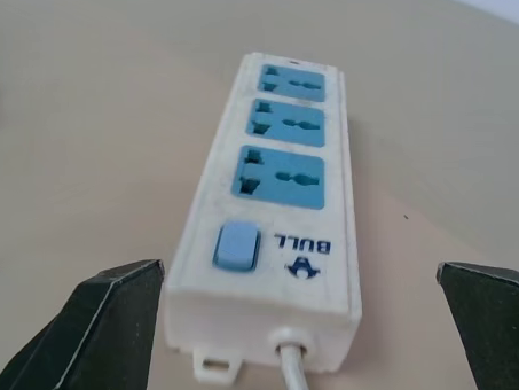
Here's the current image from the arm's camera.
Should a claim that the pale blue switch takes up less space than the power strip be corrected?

No

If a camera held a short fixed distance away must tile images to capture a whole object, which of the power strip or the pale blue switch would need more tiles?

The power strip

